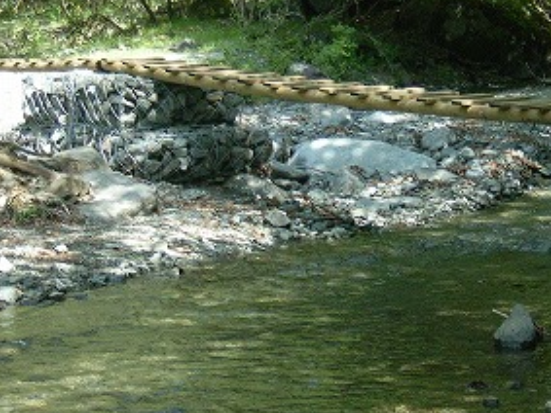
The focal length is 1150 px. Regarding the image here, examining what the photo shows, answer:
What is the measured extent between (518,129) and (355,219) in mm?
4381

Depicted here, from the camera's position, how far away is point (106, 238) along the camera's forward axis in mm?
8648

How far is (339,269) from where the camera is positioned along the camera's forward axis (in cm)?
805

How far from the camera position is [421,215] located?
31.9ft

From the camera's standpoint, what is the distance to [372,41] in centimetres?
1602

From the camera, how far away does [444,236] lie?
894 cm

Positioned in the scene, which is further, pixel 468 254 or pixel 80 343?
pixel 468 254

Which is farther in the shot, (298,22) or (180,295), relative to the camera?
(298,22)

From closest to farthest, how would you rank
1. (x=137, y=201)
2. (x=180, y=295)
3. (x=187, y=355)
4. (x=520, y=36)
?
(x=187, y=355)
(x=180, y=295)
(x=137, y=201)
(x=520, y=36)

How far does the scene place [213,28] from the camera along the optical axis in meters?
17.7

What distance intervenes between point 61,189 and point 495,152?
477 cm

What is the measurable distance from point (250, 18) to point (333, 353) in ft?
39.6

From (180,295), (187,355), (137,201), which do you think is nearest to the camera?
(187,355)

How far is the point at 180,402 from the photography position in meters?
5.49

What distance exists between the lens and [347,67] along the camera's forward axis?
15.9 metres

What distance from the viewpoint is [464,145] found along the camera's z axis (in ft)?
40.1

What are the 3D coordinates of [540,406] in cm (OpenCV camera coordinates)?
(117, 88, 515)

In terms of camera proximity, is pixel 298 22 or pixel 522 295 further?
pixel 298 22

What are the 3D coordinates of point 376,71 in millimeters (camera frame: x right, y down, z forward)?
(1421, -1898, 16064)

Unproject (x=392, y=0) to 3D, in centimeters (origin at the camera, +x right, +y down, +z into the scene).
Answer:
(178, -312, 1731)

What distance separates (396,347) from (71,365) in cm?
171

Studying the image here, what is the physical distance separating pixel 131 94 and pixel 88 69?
1.84 feet

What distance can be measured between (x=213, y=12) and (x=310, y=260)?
1097 centimetres
